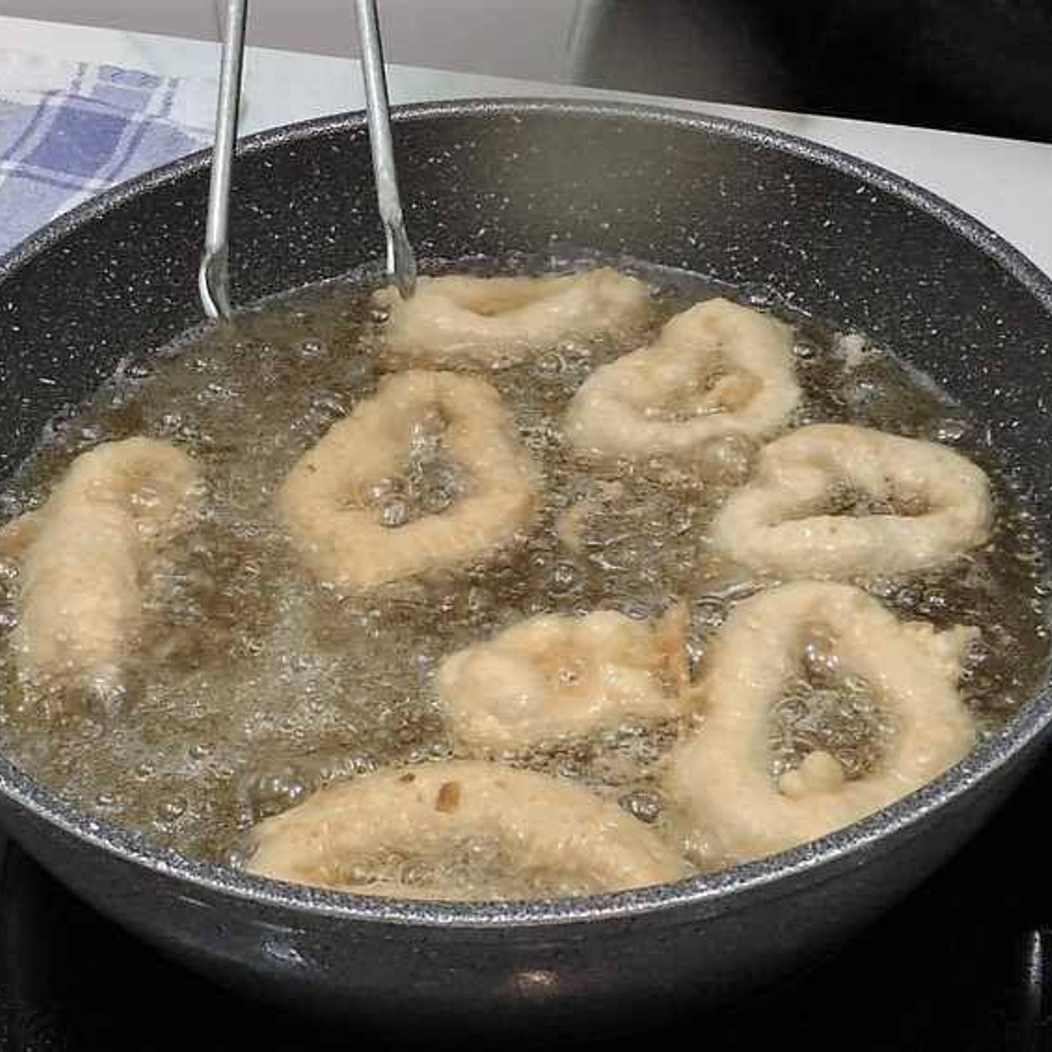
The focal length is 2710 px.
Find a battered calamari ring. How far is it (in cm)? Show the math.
Location: (452, 825)
Edge pixels: (257, 828), (687, 864)
Size in the image = sqrt((687 - 257)^2 + (864 - 828)^2) = 432 px
Actual size: about 8.8 cm
Depth = focal length * actual size / size in the image = 2710 * 8.8 / 432 = 55.2 cm
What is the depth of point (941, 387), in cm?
69.0
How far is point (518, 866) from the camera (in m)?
0.55
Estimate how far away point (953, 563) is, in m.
0.63
